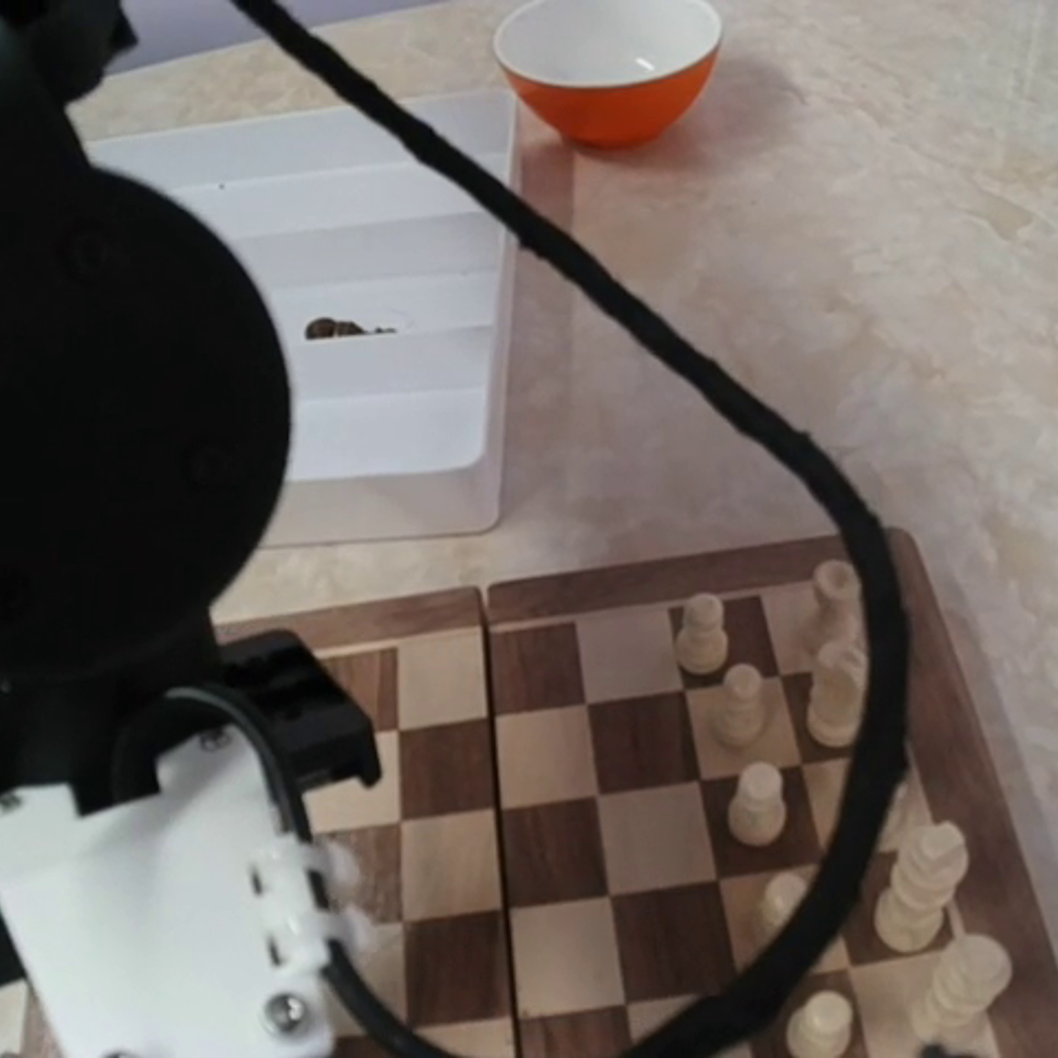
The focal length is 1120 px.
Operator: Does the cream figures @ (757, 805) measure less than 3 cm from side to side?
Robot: Yep.
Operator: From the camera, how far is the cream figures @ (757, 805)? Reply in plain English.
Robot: The cream figures @ (757, 805) has a depth from the camera of 11.4 in.
